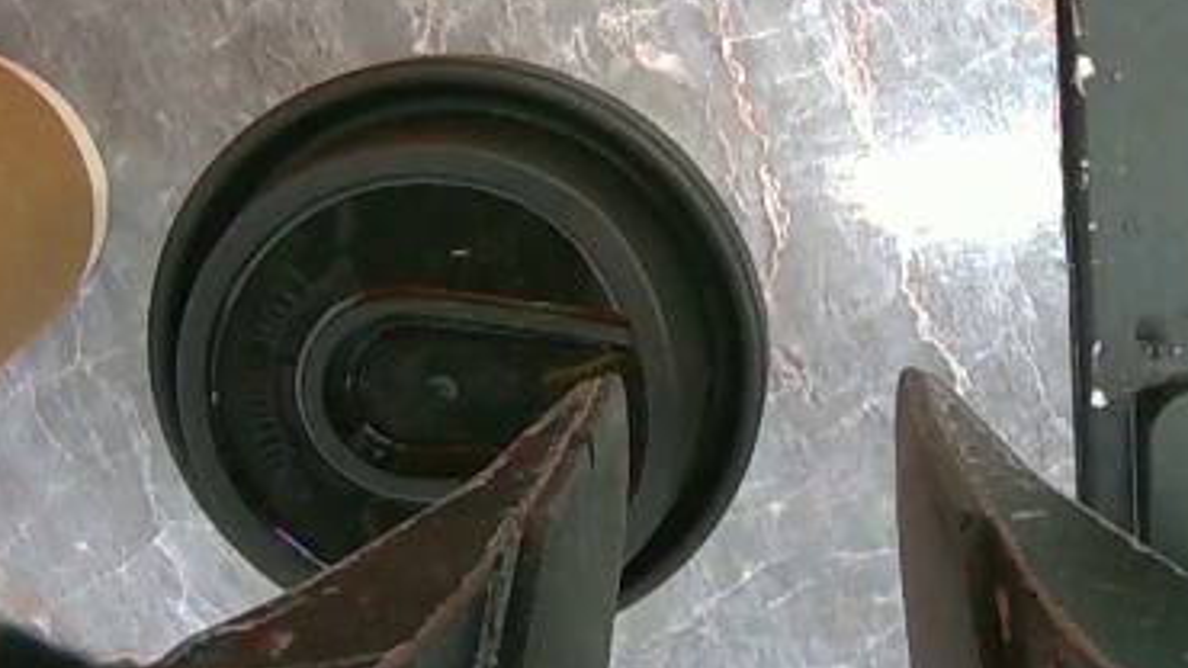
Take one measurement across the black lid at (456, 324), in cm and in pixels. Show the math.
True size ≈ 8.6 cm
Edge pixels: (152, 310), (764, 339)
Size in pixels = √((764 - 152)² + (339 - 310)²) = 613 px
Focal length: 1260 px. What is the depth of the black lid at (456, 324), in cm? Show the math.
Distance = focal length × true size / size in pixels = 1260 × 8.6 / 613 = 17.7 cm
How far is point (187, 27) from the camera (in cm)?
25.9
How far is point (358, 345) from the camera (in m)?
0.171
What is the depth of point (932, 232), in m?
0.278
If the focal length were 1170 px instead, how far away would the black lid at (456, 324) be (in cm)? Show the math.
Distance = focal length × true size / size in pixels = 1170 × 8.6 / 613 = 16.4 cm
